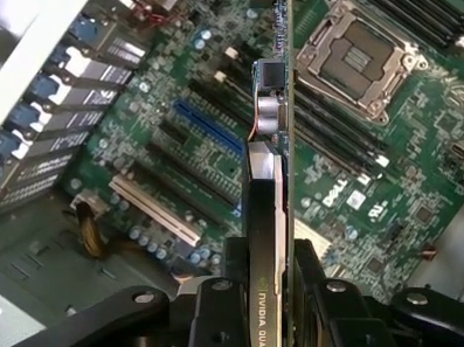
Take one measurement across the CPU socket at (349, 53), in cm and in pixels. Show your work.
True size ≈ 8.2 cm
Edges: (313, 33), (401, 82)
Size in the image = √((401 − 313)² + (82 − 33)²) = 101 px
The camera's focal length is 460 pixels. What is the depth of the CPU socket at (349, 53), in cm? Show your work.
Distance from the camera = focal length × true size ÷ size in the image = 460 × 8.2 ÷ 101 = 37.3 cm
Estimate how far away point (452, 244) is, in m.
0.393
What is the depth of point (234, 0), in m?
0.380
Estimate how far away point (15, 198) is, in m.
0.311
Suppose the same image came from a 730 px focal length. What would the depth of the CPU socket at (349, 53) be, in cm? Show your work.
Distance from the camera = focal length × true size ÷ size in the image = 730 × 8.2 ÷ 101 = 59.3 cm
